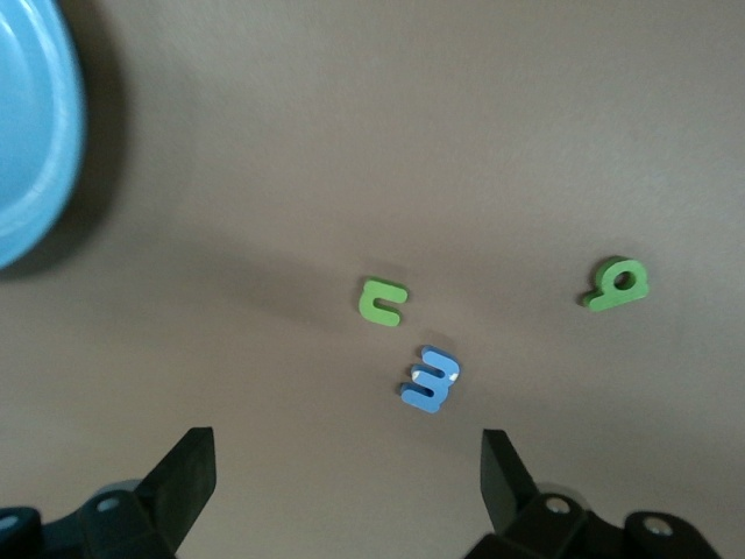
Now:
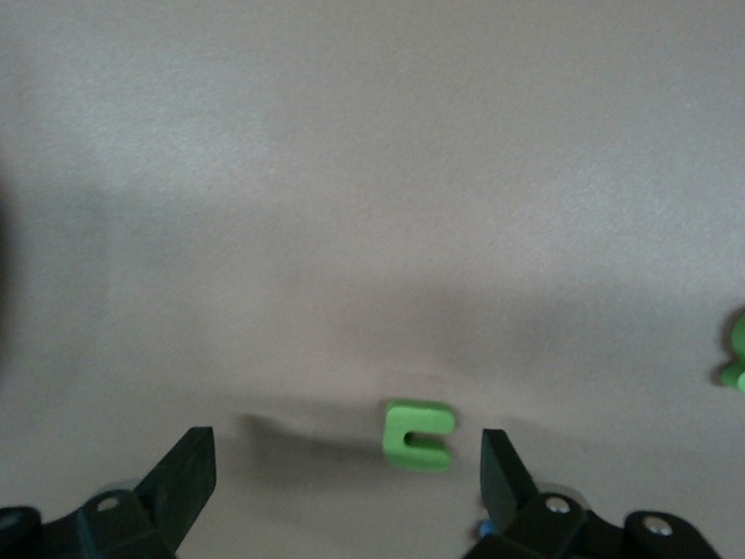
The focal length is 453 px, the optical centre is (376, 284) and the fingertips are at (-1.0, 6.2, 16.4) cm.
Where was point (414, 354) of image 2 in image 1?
[389, 249]
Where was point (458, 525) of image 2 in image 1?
[397, 364]
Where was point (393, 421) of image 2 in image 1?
[368, 289]
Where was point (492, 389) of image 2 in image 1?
[436, 282]
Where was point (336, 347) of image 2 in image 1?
[339, 235]
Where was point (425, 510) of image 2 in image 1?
[378, 350]
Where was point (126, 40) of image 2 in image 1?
out of view
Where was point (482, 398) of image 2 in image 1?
[428, 287]
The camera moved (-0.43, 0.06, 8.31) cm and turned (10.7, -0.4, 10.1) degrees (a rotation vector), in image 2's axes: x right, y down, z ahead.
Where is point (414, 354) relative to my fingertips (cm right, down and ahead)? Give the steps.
Match in image 1: (389, 249)
Lens distortion: small
Without the rotation = (389, 249) rotated by (-10.7, 0.4, -10.1) degrees = (393, 331)
Shift in y = 331 - 354 = -23 px
Pixels from centre = 331 - 284 = 47 px
Depth = (focal length · move down - pixels from centre · move ahead) / shift = (453 · 0.06 - 47 · 8.31) / (-23) = (27.18 - 390.57) / (-23) = -363.39 / (-23) = 15.8 cm
Right of the camera = (x - centre x) · depth / focal length = (414 - 376) · 15.8 / 453 = 1.3 cm
Down from the camera = (y - centre y) · depth / focal length = (354 - 284) · 15.8 / 453 = 2.4 cm
From the fingertips = (right, down, depth) - fingertips = (1.3, 2.4, 15.8) - (-1.0, 6.2, 16.4) = (2.3, -3.8, -0.6) cm
If I closed now, would that point be between the fingertips? no
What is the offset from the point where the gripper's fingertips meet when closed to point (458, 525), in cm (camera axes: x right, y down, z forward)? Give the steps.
Match in image 1: (397, 364)
Lens distortion: small
Without the rotation = (397, 364) rotated by (-10.7, 0.4, -10.1) degrees = (423, 449)
Shift in y = 449 - 525 = -76 px
Pixels from centre = 449 - 284 = 165 px
Depth = (focal length · move down - pixels from centre · move ahead) / shift = (453 · 0.06 - 165 · 8.31) / (-76) = (27.18 - 1371.15) / (-76) = -1343.97 / (-76) = 17.7 cm
Right of the camera = (x - centre x) · depth / focal length = (458 - 376) · 17.7 / 453 = 3.2 cm
Down from the camera = (y - centre y) · depth / focal length = (525 - 284) · 17.7 / 453 = 9.4 cm
From the fingertips = (right, down, depth) - fingertips = (3.2, 9.4, 17.7) - (-1.0, 6.2, 16.4) = (4.2, 3.2, 1.3) cm
If I closed now, would that point be between the fingertips? no
